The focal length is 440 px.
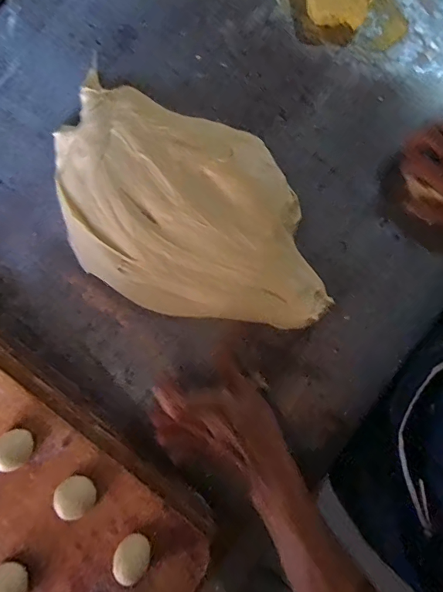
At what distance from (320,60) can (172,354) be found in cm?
37.5

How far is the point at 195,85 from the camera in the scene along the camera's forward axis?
0.49 metres

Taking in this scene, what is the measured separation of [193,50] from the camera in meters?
0.49

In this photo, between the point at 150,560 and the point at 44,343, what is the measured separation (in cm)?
23.6

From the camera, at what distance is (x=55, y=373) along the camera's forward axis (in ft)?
1.67

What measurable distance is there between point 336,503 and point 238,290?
0.22m

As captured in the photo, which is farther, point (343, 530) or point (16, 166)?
point (16, 166)

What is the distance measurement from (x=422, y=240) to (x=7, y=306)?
1.533 ft

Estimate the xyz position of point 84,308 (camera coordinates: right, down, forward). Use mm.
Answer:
(-149, 10, 518)

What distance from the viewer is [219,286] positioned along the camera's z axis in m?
0.47

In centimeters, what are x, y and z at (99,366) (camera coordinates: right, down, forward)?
(-12.8, 7.2, 51.2)

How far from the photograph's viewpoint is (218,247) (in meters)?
0.46

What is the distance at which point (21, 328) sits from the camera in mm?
522

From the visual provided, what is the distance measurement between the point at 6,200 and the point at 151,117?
192mm

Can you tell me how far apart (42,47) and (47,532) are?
1.707ft

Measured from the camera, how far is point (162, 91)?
499 mm

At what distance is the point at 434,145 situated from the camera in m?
0.42

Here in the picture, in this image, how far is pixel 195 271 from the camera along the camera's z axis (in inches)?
18.46

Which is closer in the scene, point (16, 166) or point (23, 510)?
point (23, 510)

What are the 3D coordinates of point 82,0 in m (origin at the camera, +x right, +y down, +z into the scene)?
(-0.169, -0.361, 0.510)
